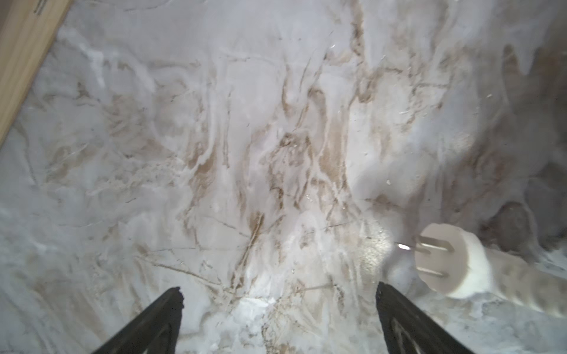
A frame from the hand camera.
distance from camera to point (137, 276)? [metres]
0.200
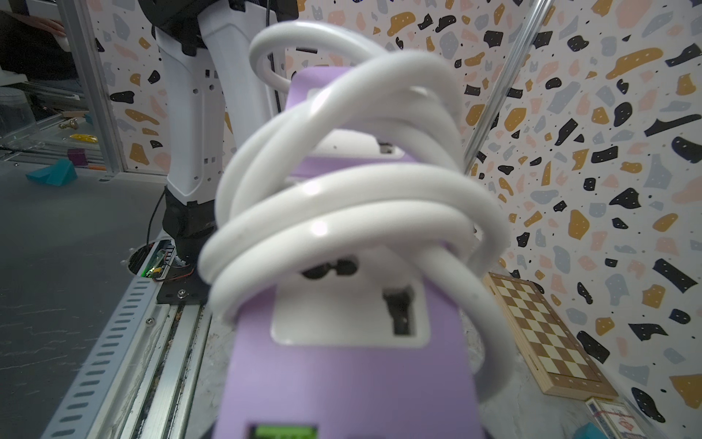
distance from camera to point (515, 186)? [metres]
0.699
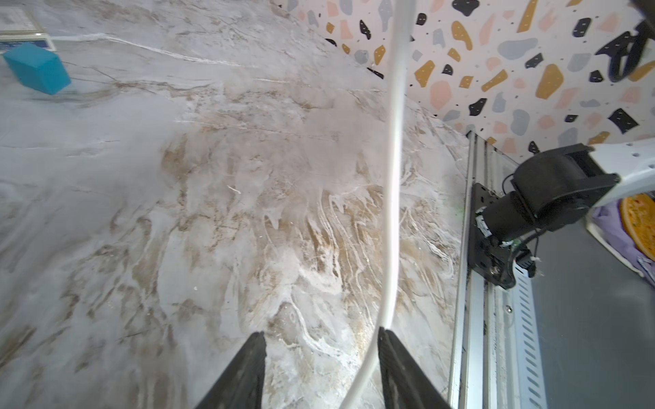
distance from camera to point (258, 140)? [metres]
0.322
